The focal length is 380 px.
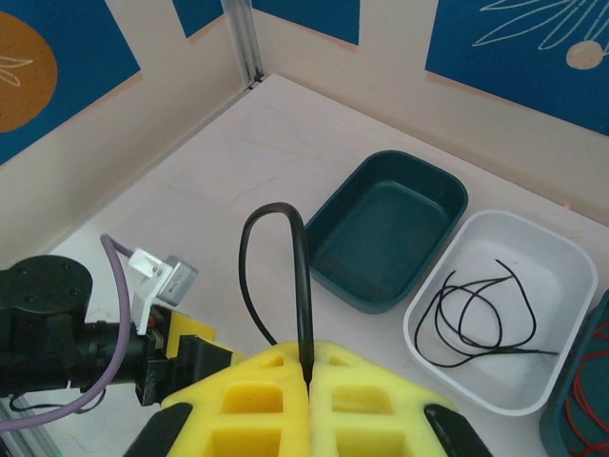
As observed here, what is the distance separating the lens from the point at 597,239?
539 mm

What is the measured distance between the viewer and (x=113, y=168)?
27.64 inches

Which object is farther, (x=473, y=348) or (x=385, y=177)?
(x=385, y=177)

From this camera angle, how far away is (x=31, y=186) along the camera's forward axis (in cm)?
60.0

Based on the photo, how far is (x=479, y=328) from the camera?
19.03 inches

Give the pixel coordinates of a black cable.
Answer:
(303, 287)

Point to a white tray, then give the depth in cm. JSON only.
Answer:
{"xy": [561, 287], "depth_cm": 49.4}

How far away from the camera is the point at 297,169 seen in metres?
0.659

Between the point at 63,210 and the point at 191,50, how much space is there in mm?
379

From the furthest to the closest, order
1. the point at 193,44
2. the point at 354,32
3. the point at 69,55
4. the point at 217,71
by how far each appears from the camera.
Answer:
the point at 217,71 → the point at 193,44 → the point at 354,32 → the point at 69,55

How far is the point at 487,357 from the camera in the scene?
1.521ft

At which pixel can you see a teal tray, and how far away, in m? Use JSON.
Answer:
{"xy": [390, 229], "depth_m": 0.575}

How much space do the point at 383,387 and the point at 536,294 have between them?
0.526 meters

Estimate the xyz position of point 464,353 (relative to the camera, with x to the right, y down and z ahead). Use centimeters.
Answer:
(20.1, 15.5, 46.1)

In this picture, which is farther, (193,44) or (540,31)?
(193,44)

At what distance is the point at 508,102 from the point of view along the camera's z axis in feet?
1.729

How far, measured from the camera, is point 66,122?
592 millimetres

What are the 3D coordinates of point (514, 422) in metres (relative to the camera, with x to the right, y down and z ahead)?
(0.243, 0.223, 0.426)

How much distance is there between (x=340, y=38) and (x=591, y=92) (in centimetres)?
37.9

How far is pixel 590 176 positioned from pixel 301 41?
0.528 meters
